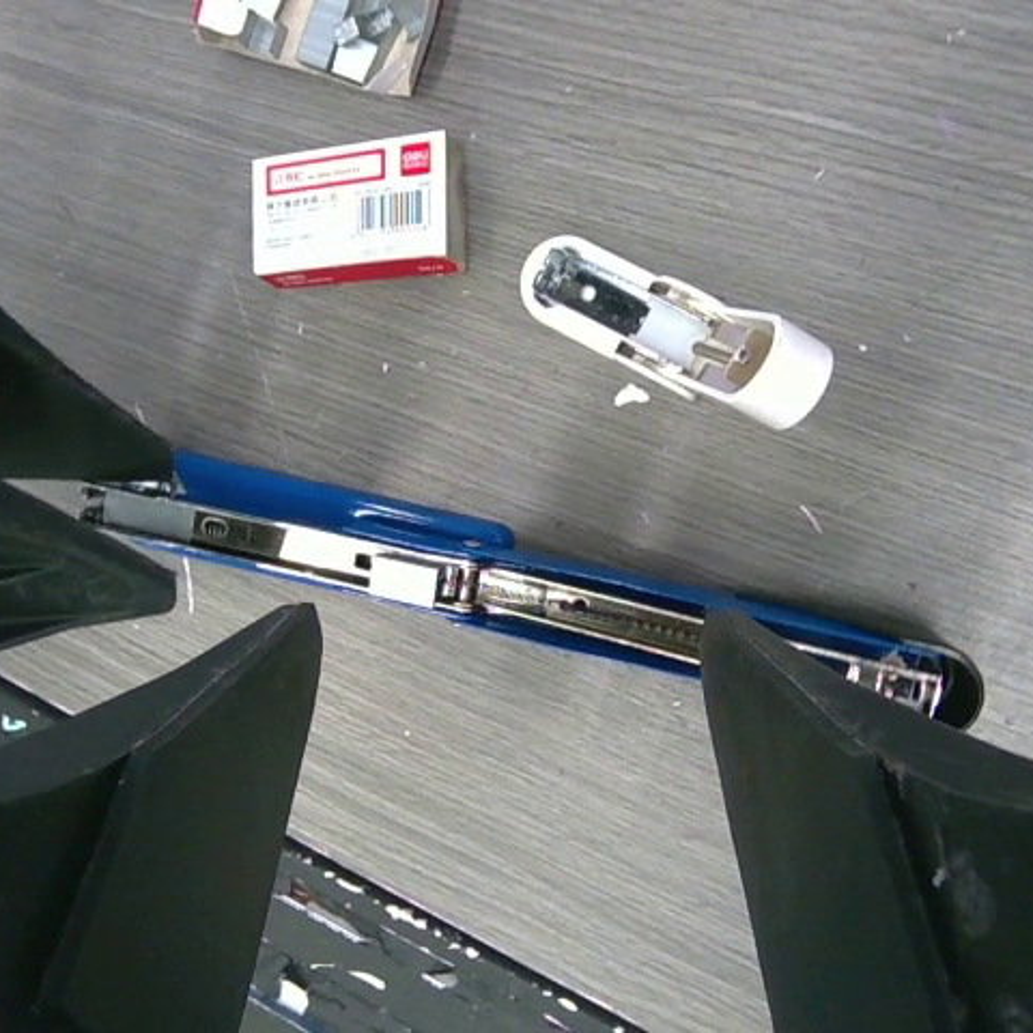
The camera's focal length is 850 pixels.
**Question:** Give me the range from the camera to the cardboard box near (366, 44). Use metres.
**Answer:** The cardboard box near (366, 44) is at a depth of 0.272m.

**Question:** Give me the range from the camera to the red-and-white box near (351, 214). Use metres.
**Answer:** The red-and-white box near (351, 214) is at a depth of 0.263m.

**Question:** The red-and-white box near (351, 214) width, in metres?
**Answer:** The real-world width of the red-and-white box near (351, 214) is close to 0.041m.

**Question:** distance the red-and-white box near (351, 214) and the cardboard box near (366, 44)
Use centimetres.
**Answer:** Measured point to point, the red-and-white box near (351, 214) and the cardboard box near (366, 44) are 6.0cm apart.

